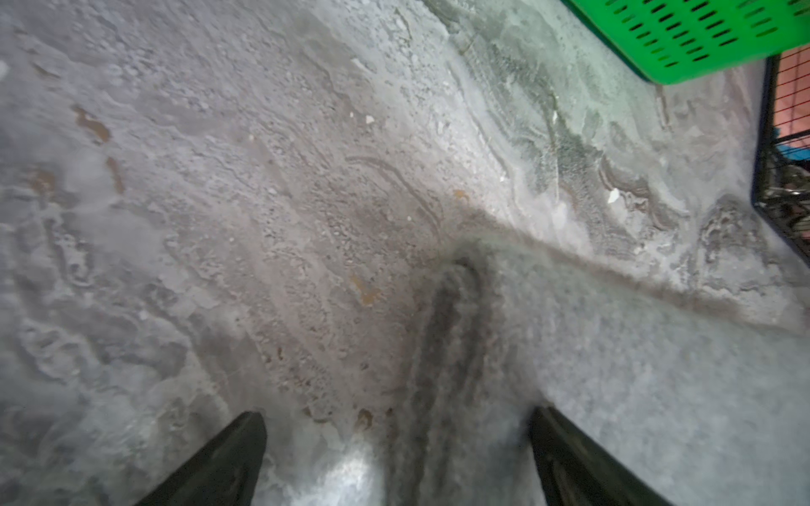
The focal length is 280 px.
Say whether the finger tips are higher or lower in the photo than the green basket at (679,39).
The finger tips are lower in the photo.
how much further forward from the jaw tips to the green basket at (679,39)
About 12.4 cm, forward only.
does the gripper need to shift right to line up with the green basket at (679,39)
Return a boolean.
True
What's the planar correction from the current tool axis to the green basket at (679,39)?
It's 15.2 cm right and 11.8 cm up in the gripper's frame.
